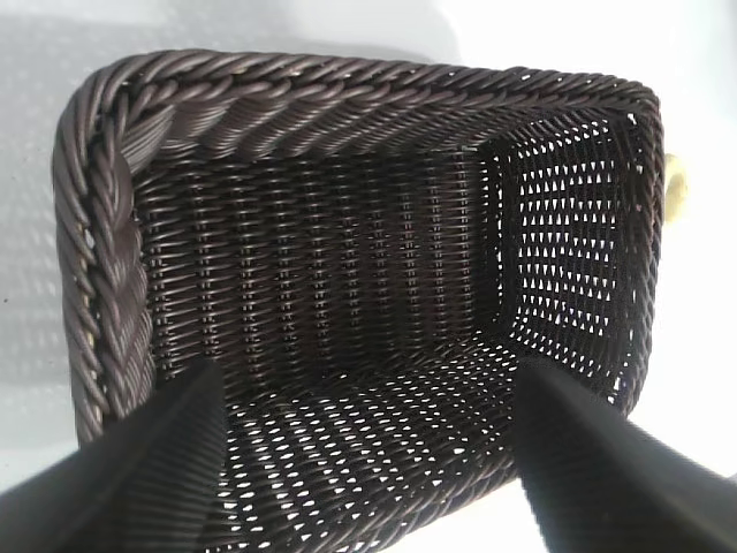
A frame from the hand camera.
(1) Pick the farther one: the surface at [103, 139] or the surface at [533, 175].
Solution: The surface at [533, 175].
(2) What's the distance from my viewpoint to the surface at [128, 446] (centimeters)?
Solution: ~8.4 cm.
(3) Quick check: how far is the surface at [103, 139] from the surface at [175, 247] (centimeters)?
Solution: ~10.4 cm.
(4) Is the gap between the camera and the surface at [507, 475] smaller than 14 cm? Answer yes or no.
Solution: No.
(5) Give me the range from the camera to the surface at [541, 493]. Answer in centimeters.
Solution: ~10.9 cm.
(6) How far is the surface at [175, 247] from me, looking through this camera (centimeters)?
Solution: ~26.3 cm.
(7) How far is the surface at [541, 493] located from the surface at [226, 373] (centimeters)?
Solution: ~20.3 cm.
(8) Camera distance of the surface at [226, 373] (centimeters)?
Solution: ~28.5 cm.
